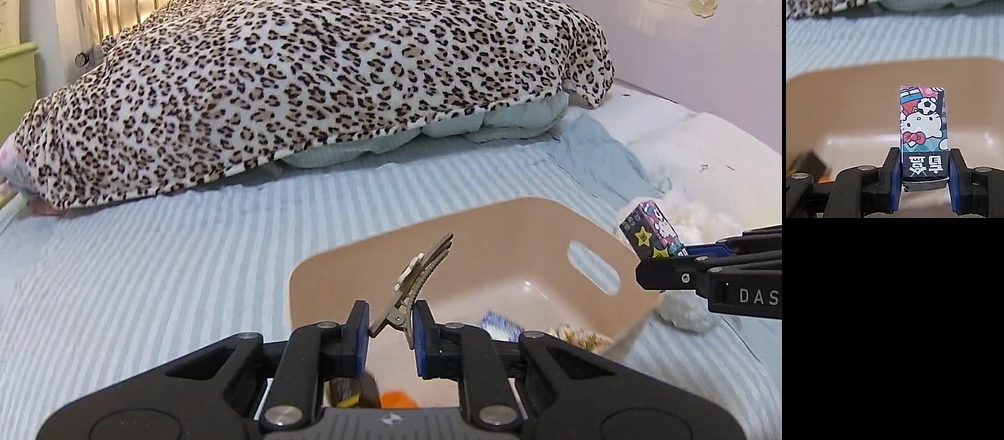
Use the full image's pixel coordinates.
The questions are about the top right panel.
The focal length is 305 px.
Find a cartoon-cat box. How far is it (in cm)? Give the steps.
Location: (923, 122)
Opposite edges: (900, 137), (947, 136)
Span in pixels = √((947 - 900)² + (137 - 136)²) = 47 px
True span ≈ 2.1 cm
Depth = focal length · true span / span in pixels = 305 · 2.1 / 47 = 13.6 cm
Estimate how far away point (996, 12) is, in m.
0.705
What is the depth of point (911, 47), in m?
0.626
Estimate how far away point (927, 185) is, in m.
0.121
